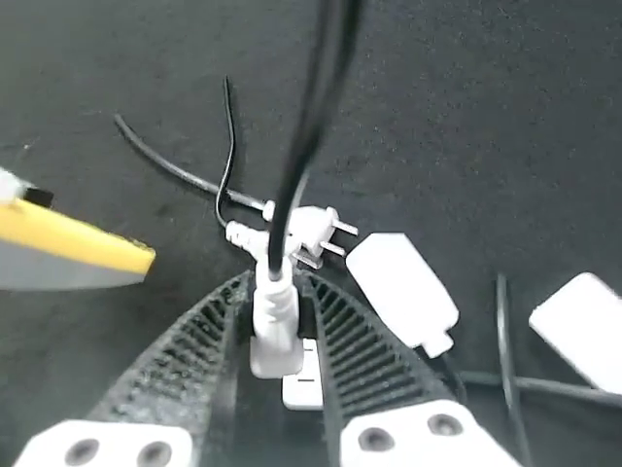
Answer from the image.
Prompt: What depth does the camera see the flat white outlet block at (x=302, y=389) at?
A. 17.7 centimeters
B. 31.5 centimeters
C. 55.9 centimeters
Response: A

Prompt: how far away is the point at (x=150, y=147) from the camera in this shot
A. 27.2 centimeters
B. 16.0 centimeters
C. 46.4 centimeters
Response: A

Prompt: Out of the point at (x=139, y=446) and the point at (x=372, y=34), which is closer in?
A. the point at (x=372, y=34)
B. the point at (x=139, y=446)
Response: B

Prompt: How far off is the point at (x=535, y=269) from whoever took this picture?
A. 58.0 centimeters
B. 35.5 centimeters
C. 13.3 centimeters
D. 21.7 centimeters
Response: D

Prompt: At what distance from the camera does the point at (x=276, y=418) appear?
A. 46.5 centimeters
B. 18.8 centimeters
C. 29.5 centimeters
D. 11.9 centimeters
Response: B

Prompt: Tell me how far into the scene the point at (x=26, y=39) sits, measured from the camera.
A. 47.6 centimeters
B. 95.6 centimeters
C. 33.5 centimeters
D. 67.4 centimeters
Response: C

